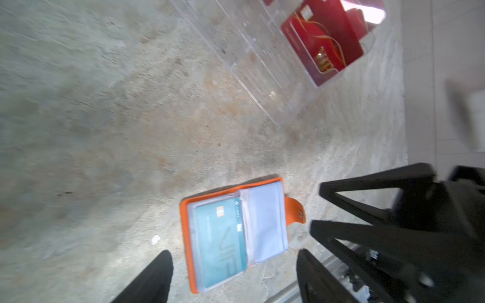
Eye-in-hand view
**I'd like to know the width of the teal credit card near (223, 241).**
Just about 5.7 cm.

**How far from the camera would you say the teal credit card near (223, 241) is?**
Around 19.4 cm.

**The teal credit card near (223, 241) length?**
It's 8.5 cm long.

